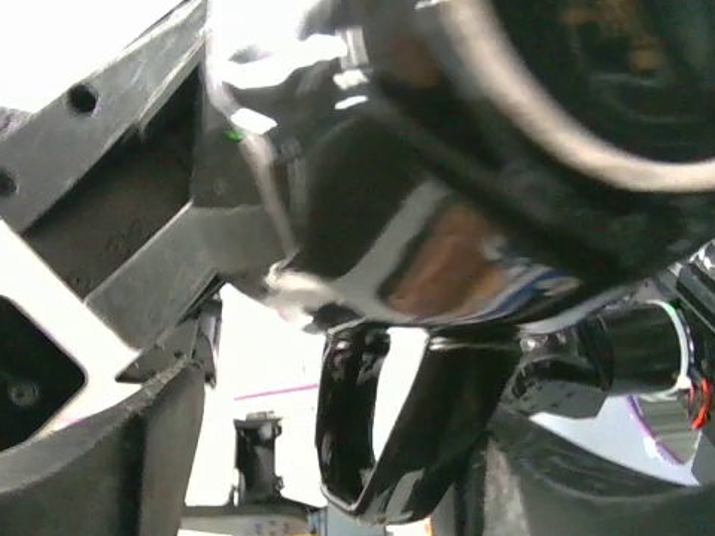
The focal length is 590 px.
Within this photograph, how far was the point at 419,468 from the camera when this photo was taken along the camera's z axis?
0.332ft

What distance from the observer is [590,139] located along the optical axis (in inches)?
2.50

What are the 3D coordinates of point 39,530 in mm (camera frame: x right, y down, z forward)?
(-34, 28, 60)

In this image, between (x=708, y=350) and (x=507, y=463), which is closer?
(x=507, y=463)

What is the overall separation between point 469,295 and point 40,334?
5.62 inches

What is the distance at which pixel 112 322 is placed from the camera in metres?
0.16

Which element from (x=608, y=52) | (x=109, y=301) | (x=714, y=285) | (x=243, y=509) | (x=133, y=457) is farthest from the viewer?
(x=243, y=509)

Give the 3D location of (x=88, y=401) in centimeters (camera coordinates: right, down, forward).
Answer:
(-8.1, 4.0, 17.0)

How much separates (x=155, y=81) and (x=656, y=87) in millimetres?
116

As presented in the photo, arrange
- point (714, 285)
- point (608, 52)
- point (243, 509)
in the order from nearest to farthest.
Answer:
point (608, 52) → point (714, 285) → point (243, 509)

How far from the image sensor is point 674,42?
6.5 cm

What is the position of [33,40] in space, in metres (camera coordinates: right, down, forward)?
(-0.311, -0.218, 0.563)

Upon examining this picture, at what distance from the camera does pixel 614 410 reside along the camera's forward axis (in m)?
0.53

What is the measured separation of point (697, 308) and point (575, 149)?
374mm

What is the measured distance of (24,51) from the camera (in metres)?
0.57

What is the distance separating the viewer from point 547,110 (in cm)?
6.2

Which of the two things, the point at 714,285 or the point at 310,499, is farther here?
the point at 310,499

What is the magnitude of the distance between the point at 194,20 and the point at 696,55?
0.11 m

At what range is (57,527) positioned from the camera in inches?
2.54

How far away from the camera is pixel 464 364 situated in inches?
3.62

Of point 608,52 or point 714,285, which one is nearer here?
point 608,52

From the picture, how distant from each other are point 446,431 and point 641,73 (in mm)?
60

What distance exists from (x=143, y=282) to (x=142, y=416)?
69mm
